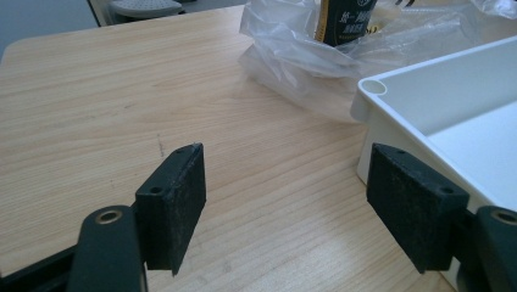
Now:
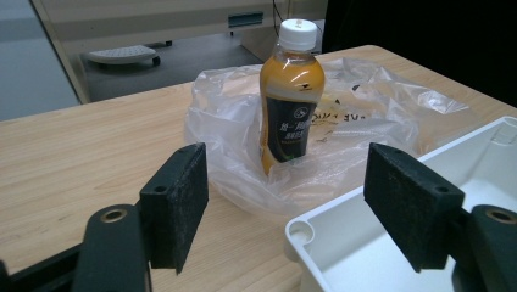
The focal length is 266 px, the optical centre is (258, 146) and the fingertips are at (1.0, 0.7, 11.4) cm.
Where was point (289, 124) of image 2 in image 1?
[350, 14]
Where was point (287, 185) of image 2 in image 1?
[354, 53]
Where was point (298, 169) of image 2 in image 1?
[364, 45]
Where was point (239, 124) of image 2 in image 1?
[303, 8]
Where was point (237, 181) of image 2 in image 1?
[302, 56]
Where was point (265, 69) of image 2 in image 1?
out of view
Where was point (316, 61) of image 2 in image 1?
out of view
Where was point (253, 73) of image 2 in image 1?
out of view
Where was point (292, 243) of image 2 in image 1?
[364, 93]
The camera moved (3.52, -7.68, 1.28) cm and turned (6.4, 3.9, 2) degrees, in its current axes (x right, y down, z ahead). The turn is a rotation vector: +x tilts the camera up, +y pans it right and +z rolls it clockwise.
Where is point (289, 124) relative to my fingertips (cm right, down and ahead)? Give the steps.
In image 1: (350, 14)
Lens distortion: small
Corrected for the turn = (350, 14) rotated by (-6.4, -3.9, -2) degrees = (323, 49)
Shift in y = 49 - 124 = -75 px
Pixels from centre = 49 - 146 = -97 px
Depth = (focal length * move down - pixels from centre * move ahead) / shift = (266 * (-7.68) - (-97) * 1.28) / (-75) = (-2042.88 - (-124.16)) / (-75) = -1918.72 / (-75) = 25.6 cm
Right of the camera = (x - centre x) * depth / focal length = (289 - 258) * 25.6 / 266 = 3.0 cm
Down from the camera = (y - centre y) * depth / focal length = (124 - 146) * 25.6 / 266 = -2.1 cm
From the fingertips = (right, down, depth) - fingertips = (3.0, -2.1, 25.6) - (1.0, 0.7, 11.4) = (2.0, -2.8, 14.2) cm
If I closed now, would that point be between the fingertips? no
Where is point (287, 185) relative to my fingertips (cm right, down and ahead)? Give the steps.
In image 1: (354, 53)
Lens distortion: small
Corrected for the turn = (354, 53) rotated by (-6.4, -3.9, -2) degrees = (329, 84)
Shift in y = 84 - 185 = -101 px
Pixels from centre = 84 - 146 = -62 px
Depth = (focal length * move down - pixels from centre * move ahead) / shift = (266 * (-7.68) - (-62) * 1.28) / (-101) = (-2042.88 - (-79.36)) / (-101) = -1963.52 / (-101) = 19.4 cm
Right of the camera = (x - centre x) * depth / focal length = (287 - 258) * 19.4 / 266 = 2.1 cm
Down from the camera = (y - centre y) * depth / focal length = (185 - 146) * 19.4 / 266 = 2.8 cm
From the fingertips = (right, down, depth) - fingertips = (2.1, 2.8, 19.4) - (1.0, 0.7, 11.4) = (1.1, 2.1, 8.0) cm
If I closed now, would that point be between the fingertips? no
